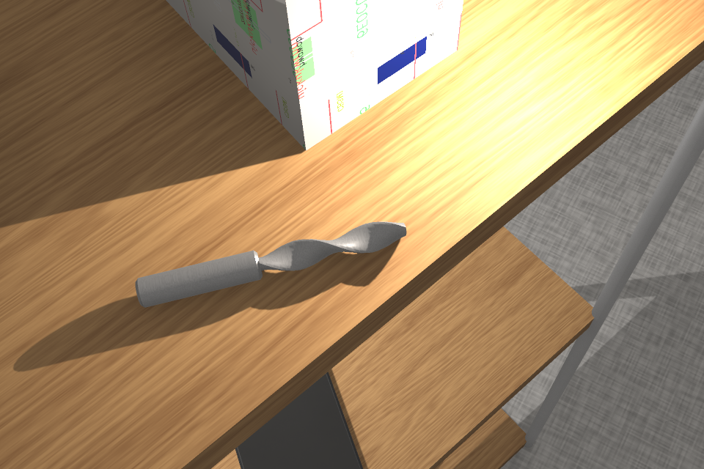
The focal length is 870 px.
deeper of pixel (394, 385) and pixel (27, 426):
pixel (394, 385)
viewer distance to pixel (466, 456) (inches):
33.9
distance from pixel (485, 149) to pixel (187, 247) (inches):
4.0
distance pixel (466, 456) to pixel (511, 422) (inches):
2.3
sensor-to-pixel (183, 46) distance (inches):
12.1
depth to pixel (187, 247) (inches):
10.6
